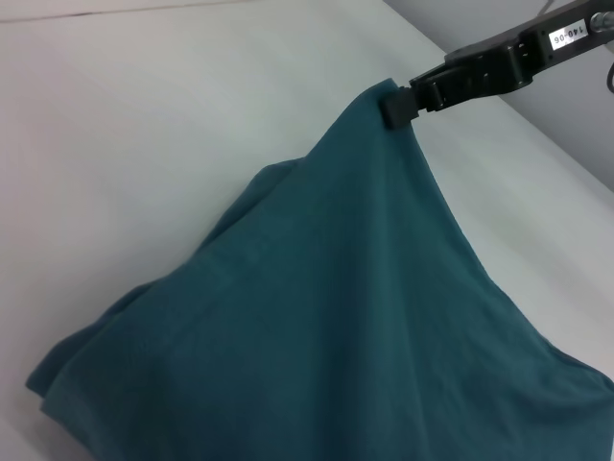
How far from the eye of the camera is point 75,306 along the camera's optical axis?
10.76 inches

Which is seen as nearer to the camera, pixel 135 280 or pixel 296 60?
pixel 135 280

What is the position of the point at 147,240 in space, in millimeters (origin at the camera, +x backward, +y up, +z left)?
(-320, -3, 84)

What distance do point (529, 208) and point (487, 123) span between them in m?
0.145

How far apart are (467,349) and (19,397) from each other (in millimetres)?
250

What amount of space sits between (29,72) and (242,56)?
0.193 meters

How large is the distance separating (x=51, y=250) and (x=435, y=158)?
37.0 centimetres

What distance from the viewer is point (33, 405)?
0.236 metres

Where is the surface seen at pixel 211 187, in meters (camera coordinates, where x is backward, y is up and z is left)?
(-0.374, 0.030, 0.057)

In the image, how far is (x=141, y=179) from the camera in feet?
1.151

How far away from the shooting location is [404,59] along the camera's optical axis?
69.5 cm

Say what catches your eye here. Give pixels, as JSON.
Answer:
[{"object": "cloth", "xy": [336, 318]}]

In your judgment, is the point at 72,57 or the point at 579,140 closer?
the point at 72,57

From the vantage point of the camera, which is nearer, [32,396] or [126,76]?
[32,396]

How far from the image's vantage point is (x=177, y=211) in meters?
0.345

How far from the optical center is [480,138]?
63.4 cm

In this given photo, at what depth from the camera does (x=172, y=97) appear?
0.423m

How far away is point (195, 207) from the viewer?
35.5 centimetres
